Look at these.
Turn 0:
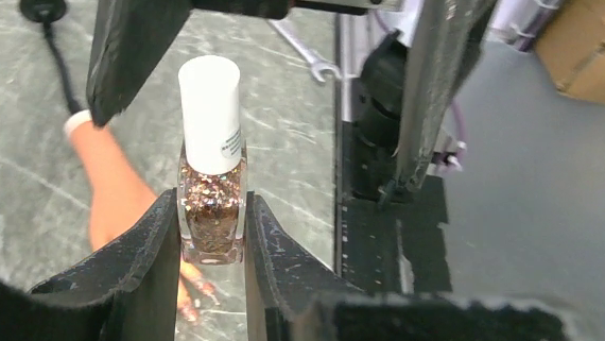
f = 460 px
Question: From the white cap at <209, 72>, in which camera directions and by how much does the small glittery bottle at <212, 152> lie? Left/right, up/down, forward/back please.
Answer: 0 millimetres right, 20 millimetres down, 9 millimetres forward

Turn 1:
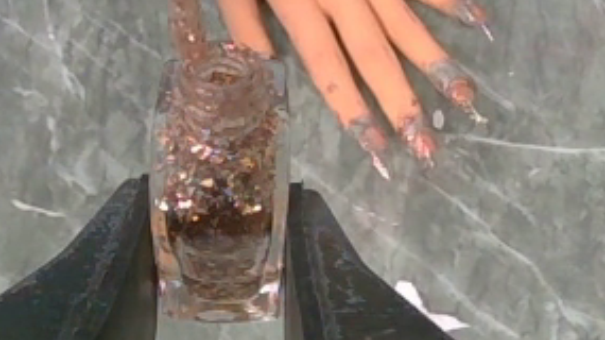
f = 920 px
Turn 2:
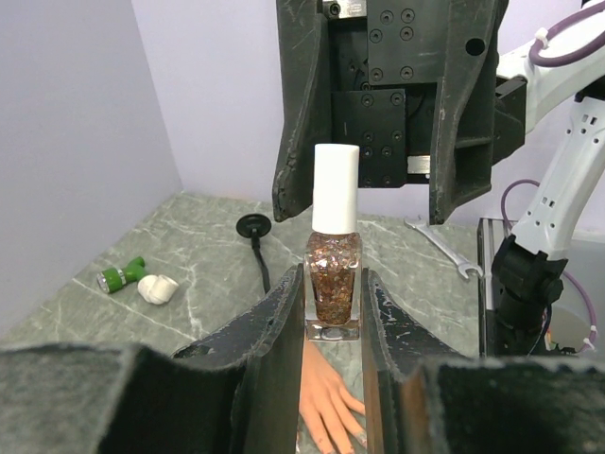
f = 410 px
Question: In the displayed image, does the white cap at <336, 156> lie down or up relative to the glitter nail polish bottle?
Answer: up

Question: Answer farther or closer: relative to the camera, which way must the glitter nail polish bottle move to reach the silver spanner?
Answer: farther

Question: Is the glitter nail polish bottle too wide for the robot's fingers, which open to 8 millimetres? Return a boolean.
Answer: true

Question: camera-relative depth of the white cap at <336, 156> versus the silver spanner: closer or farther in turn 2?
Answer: closer

